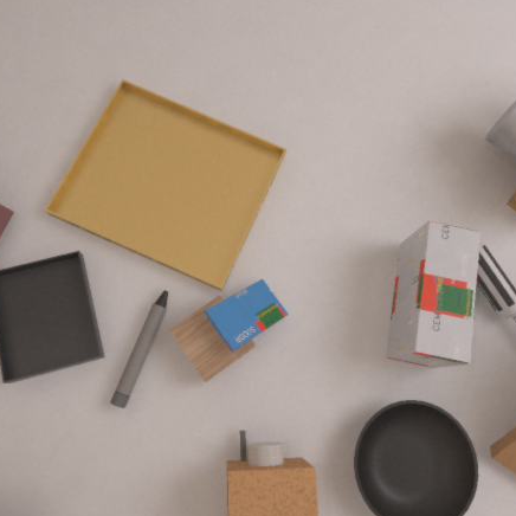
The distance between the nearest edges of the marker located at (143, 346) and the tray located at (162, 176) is 1.7 centimeters.
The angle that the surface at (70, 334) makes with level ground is 0°.
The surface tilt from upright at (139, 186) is 90°.
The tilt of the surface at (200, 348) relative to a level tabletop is 0°.
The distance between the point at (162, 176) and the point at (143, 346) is 17.0 centimeters.
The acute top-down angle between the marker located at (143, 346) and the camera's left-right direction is 70°.
